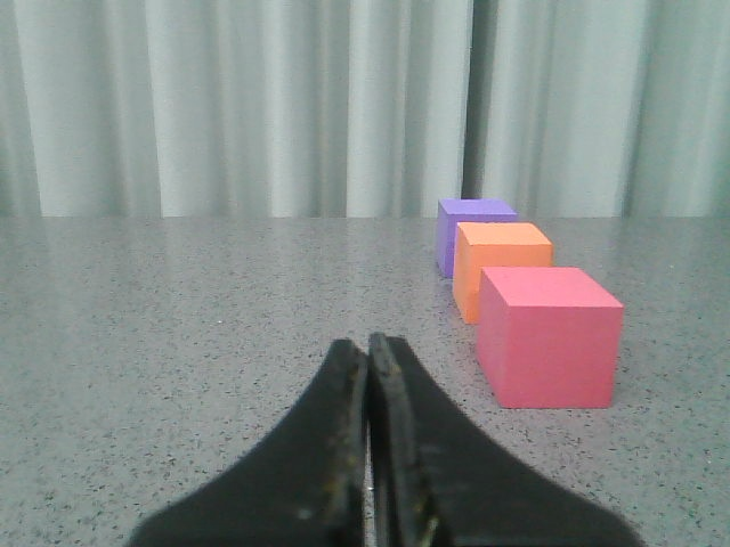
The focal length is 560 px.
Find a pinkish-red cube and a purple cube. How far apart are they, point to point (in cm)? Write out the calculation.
Pinkish-red cube: pixel (549, 331), depth ≈ 29.2 cm
Purple cube: pixel (454, 211), depth ≈ 49.5 cm
Offset across the image ≈ 7.8 cm
Depth offset = 49.5 − 29.2 = 20.3 cm
Total distance = √(offset across the image² + depth offset²) = √(7.8² + 20.3²) = 21.7 cm
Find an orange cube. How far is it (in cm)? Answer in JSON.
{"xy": [485, 244], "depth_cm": 39.2}
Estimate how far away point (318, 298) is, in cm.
45.3
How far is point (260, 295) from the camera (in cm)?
45.7
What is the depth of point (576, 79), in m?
0.70
